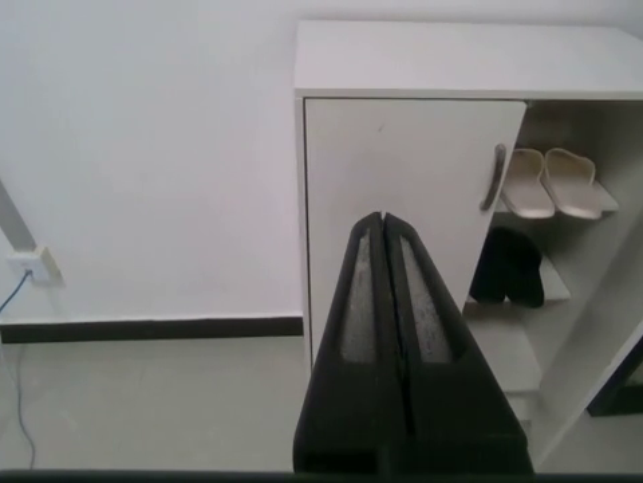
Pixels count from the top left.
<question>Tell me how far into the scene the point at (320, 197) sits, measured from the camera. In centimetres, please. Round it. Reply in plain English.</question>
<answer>Looks like 51cm.</answer>
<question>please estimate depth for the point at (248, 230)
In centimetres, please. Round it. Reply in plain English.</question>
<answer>Its depth is about 88cm.</answer>
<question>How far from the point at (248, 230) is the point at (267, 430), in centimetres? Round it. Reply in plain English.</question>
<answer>Roughly 42cm.</answer>
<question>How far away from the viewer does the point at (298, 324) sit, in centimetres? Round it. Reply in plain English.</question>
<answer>About 105cm from the camera.</answer>
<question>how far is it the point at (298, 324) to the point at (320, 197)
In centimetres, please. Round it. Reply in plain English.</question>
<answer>My estimate is 59cm.</answer>
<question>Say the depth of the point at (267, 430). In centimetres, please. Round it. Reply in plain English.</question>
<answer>The depth is 93cm.</answer>
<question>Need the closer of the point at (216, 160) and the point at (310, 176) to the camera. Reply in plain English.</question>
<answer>Looks like the point at (310, 176).</answer>
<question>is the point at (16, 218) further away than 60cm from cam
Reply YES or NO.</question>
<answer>YES</answer>
